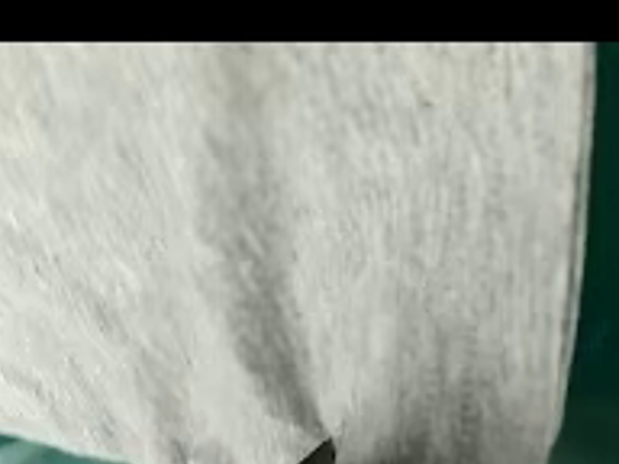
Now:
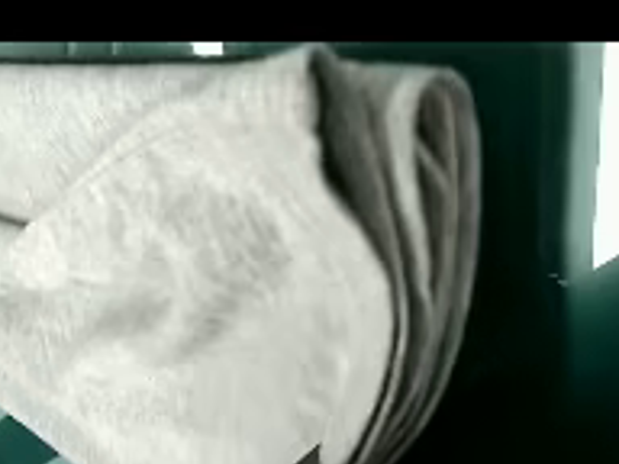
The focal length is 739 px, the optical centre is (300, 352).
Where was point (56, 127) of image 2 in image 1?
out of view
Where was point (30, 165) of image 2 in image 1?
out of view
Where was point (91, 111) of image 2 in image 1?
out of view
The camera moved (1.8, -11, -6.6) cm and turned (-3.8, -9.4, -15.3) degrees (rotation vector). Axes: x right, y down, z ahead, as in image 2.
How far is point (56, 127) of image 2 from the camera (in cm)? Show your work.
Match in image 1: out of view, so can't triangulate
Depth by eye ≈ 21.5 cm
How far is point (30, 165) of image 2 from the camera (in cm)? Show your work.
Match in image 1: out of view, so can't triangulate
Depth by eye ≈ 23.0 cm
